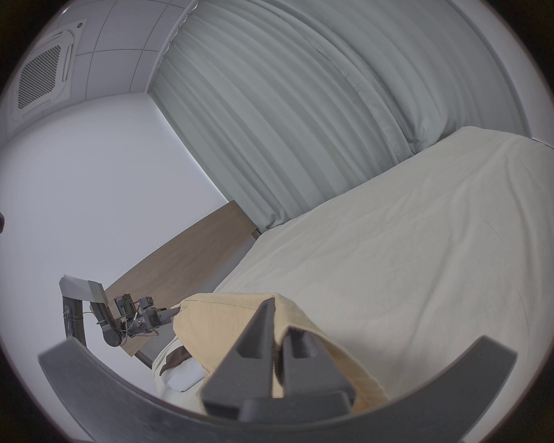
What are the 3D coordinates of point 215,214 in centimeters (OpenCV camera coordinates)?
(-56.1, -7.7, 132.1)

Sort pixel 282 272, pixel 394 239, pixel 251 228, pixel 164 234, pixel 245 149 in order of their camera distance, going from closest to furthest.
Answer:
1. pixel 394 239
2. pixel 282 272
3. pixel 164 234
4. pixel 245 149
5. pixel 251 228

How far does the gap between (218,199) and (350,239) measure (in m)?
1.328

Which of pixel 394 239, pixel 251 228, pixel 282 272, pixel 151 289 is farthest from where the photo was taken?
pixel 251 228

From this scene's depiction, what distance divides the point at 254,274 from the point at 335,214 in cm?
56.4

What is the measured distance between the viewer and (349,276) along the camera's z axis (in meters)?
0.374

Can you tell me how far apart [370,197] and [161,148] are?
1.830 metres

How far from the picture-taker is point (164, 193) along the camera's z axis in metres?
1.101

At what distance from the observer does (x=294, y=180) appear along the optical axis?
116.1 cm

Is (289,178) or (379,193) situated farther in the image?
(289,178)

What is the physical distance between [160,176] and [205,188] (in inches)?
17.55

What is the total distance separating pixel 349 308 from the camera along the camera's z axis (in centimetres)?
28.5

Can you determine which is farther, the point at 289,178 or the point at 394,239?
the point at 289,178

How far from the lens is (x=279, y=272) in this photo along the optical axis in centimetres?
65.0

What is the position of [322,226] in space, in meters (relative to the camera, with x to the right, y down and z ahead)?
(0.247, 0.020, 0.785)

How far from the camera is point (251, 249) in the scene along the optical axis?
1.286 metres

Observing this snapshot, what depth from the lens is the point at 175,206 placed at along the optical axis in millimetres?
1131

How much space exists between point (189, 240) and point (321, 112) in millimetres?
1331

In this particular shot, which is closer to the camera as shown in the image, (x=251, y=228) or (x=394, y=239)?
(x=394, y=239)

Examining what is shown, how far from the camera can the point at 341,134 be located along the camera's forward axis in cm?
86.6

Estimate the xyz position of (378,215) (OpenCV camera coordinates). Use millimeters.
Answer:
(397, -28, 513)

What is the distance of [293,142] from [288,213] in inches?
23.92

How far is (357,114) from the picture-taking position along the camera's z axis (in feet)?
2.528
